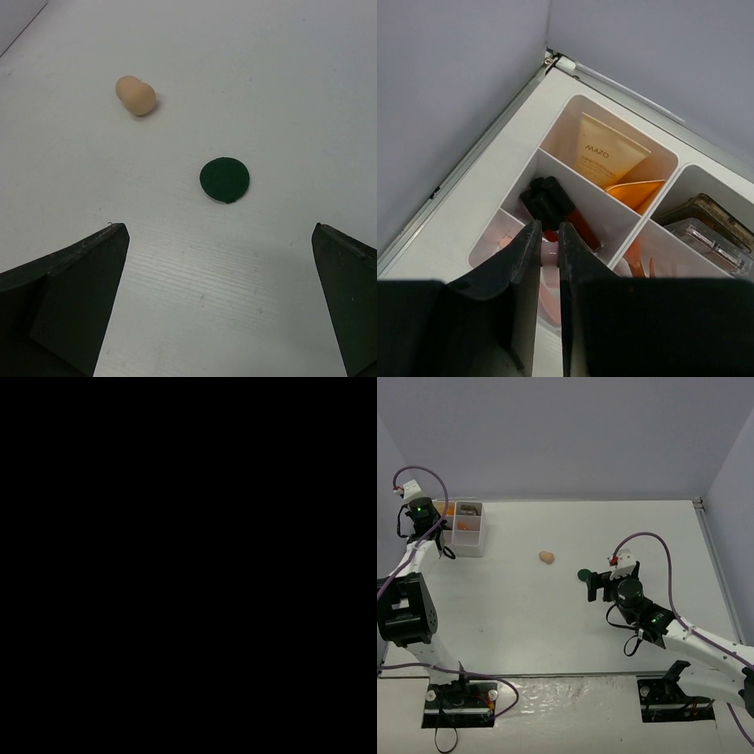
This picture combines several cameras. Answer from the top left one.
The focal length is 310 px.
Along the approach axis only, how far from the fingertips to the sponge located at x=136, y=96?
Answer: 22.3 cm
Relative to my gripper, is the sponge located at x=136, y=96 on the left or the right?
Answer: Left
